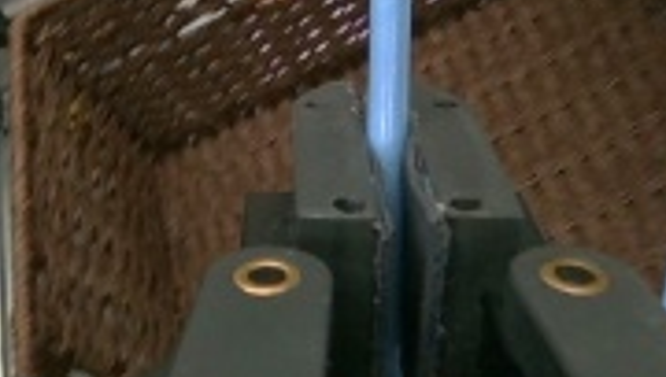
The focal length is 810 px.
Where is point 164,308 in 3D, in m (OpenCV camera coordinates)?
(-0.075, 0.053, 0.360)

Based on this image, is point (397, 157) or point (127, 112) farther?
point (127, 112)

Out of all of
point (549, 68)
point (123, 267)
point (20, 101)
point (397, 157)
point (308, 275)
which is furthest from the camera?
point (549, 68)

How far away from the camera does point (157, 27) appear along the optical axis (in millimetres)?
358

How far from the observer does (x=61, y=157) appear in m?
0.323

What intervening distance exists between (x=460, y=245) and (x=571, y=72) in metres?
0.304

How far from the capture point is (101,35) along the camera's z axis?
1.154 feet

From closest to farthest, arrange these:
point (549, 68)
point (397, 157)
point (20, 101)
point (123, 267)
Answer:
point (397, 157) < point (20, 101) < point (123, 267) < point (549, 68)

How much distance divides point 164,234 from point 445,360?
322 mm

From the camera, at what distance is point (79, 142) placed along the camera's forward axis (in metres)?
0.346

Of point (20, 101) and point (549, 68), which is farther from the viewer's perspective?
point (549, 68)

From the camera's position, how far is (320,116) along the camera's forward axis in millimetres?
101

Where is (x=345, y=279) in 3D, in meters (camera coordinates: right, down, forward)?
(0.001, 0.009, 0.082)

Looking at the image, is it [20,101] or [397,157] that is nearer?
[397,157]

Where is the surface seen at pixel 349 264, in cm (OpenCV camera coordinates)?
(0.2, 0.7, 8.1)

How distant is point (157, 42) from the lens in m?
0.366

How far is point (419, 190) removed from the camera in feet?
0.286

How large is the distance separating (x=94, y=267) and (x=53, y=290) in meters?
0.034

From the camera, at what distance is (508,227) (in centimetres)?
8.0

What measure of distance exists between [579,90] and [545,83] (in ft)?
0.050

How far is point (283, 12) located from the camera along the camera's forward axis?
37.5 cm

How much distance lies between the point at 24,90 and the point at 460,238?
0.906 ft

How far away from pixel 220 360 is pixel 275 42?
337mm
